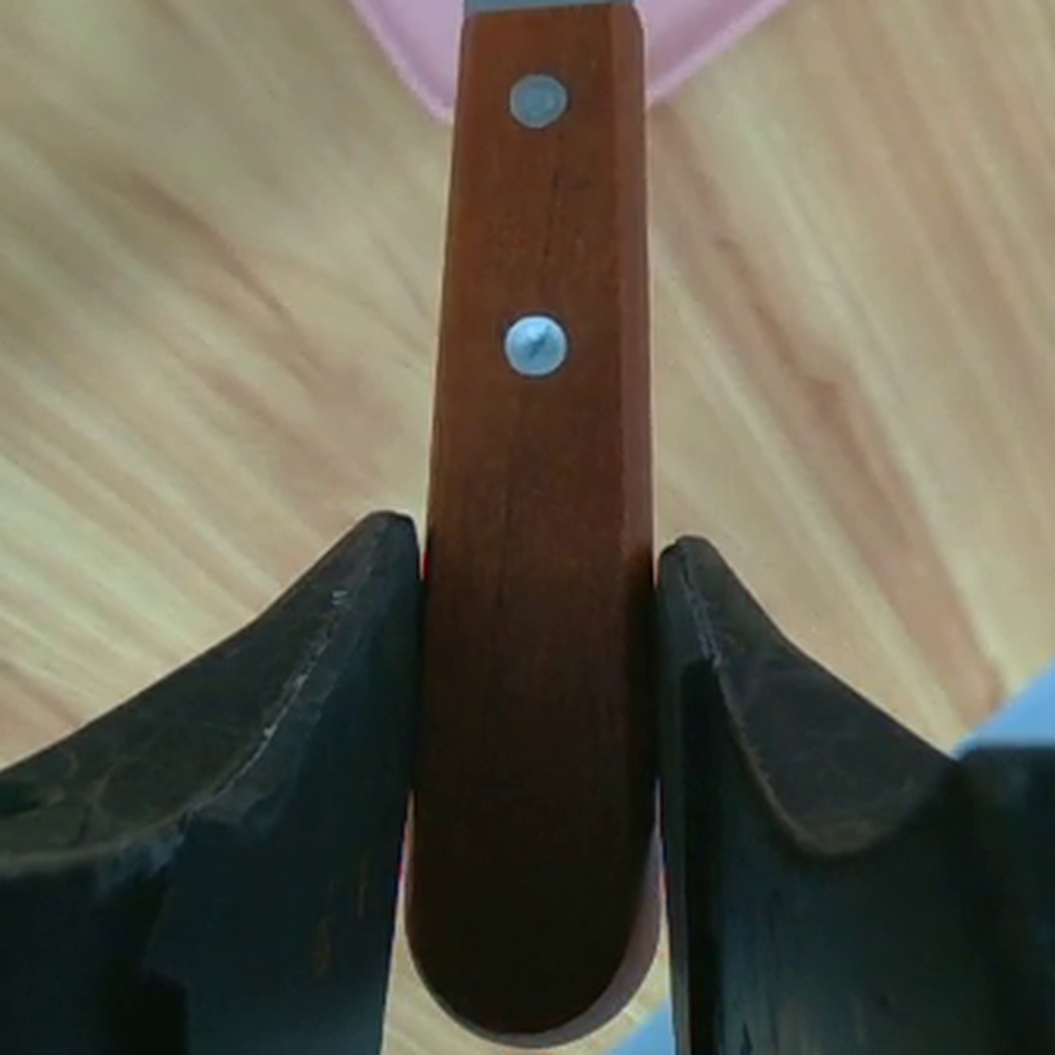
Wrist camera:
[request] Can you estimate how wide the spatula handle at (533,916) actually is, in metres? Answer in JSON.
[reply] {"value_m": 0.023}
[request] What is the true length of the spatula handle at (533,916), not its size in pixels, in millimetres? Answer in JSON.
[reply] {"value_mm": 110}
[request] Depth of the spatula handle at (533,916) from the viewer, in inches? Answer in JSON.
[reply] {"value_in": 4.8}
